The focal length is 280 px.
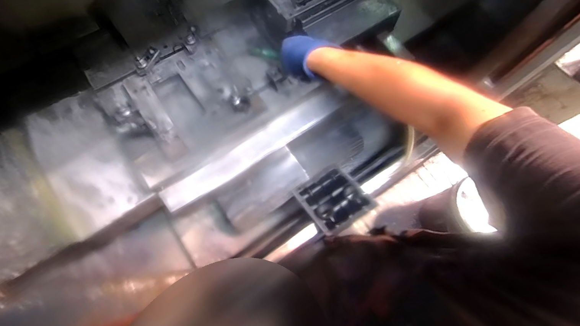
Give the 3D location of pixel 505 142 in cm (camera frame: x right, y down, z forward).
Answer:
(19.6, -1.9, 25.1)

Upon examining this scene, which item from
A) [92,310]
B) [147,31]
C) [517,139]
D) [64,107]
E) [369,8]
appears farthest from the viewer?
[147,31]

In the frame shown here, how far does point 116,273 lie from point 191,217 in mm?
383

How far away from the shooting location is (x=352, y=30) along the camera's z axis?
79.1 centimetres

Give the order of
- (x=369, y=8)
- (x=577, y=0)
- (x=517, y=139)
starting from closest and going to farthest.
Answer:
(x=517, y=139) < (x=577, y=0) < (x=369, y=8)

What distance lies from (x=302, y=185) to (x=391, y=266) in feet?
2.32

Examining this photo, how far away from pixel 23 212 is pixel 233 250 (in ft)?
2.35

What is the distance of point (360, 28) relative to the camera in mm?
789

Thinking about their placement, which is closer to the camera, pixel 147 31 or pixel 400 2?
pixel 400 2

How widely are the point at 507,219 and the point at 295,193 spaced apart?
0.77 m

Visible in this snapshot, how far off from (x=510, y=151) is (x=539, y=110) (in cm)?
86.6

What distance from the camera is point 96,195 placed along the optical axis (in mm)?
820

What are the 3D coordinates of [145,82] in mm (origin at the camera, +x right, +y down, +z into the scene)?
(-453, -252, 867)

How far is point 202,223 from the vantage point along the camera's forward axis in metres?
1.13

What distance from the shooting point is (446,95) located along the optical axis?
30.6cm

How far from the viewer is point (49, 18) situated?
4.178ft

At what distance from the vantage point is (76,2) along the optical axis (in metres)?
1.28

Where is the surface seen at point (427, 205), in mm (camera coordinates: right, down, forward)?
(680, 210, 1369)

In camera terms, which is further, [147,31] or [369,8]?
[147,31]

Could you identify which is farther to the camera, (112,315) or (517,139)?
(112,315)

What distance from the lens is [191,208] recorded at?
108.6cm

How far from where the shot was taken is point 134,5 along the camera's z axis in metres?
1.33
